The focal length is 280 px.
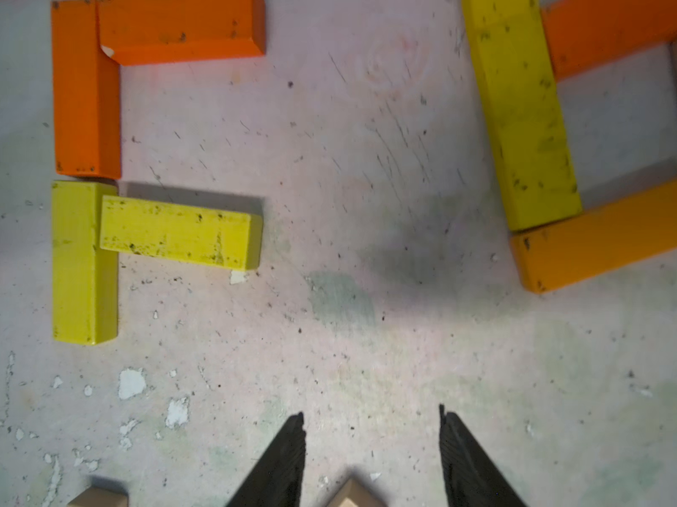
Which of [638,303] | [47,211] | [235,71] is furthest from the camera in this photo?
[47,211]

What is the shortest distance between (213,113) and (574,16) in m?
0.192

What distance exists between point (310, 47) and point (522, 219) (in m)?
0.144

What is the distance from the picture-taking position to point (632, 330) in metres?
0.132

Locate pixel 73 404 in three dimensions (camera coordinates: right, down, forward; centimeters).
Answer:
(-17.8, 9.6, 20.8)

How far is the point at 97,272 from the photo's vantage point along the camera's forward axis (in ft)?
0.604

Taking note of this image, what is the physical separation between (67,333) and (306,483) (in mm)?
169

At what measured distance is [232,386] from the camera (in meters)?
0.181

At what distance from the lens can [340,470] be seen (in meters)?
0.167

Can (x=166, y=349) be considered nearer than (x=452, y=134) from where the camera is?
No

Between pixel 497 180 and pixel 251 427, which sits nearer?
pixel 497 180

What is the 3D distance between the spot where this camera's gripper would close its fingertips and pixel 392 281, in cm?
7.9

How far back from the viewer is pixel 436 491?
15.5 cm

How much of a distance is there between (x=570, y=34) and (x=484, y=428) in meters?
0.188

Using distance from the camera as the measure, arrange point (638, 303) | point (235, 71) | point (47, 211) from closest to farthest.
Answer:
point (638, 303), point (235, 71), point (47, 211)

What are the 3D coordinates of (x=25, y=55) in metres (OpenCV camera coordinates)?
(-0.202, -0.120, 0.210)

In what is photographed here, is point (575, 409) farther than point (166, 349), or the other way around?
point (166, 349)

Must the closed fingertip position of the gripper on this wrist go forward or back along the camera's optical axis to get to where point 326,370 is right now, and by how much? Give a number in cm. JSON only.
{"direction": "forward", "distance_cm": 7.5}

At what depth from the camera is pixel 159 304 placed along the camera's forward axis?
192mm

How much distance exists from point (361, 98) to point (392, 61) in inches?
0.95

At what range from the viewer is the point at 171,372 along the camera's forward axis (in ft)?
0.626

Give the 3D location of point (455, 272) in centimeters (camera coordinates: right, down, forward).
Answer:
(6.5, 1.0, 15.1)

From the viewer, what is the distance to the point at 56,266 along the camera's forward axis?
0.188m

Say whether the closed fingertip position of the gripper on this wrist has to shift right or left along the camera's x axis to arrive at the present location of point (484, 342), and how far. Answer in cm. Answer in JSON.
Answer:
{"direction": "right", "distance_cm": 7.1}

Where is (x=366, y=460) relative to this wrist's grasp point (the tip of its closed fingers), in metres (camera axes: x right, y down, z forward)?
(0.007, 0.060, 0.070)

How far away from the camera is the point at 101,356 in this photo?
202 mm

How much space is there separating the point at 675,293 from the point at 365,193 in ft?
0.541
